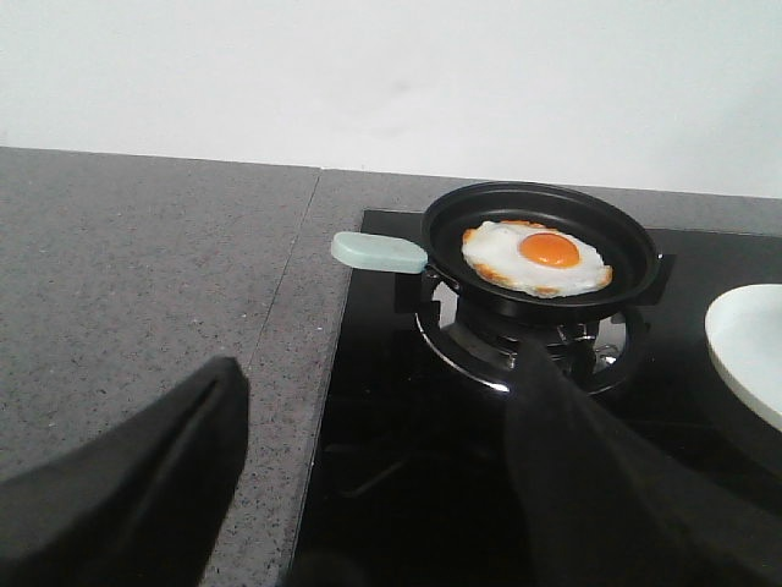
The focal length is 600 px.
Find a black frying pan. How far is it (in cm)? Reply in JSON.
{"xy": [579, 214], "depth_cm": 47.9}
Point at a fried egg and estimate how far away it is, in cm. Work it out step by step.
Location: (519, 256)
Edge pixels: (463, 239), (610, 281)
Apparent size = √((610 − 463)² + (281 − 239)²) = 153 px
True size ≈ 10.7 cm
Distance = focal length × true size ÷ apparent size = 600 × 10.7 ÷ 153 = 42.0 cm
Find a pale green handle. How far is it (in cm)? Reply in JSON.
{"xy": [357, 250], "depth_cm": 34.7}
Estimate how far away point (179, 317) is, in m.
0.479
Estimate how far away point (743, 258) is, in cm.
57.6
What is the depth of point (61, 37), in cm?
64.7
